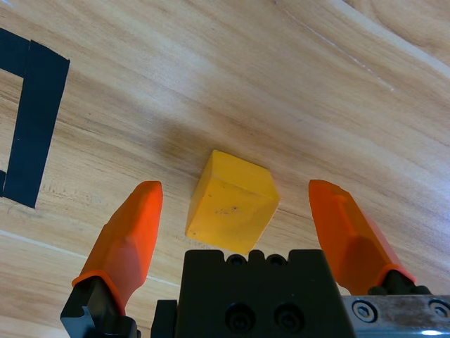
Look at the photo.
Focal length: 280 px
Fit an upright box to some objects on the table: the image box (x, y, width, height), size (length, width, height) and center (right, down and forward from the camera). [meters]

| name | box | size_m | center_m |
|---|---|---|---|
| yellow block | [186, 150, 94, 104] | [0.040, 0.039, 0.041] | [0.002, 0.016, 0.161] |

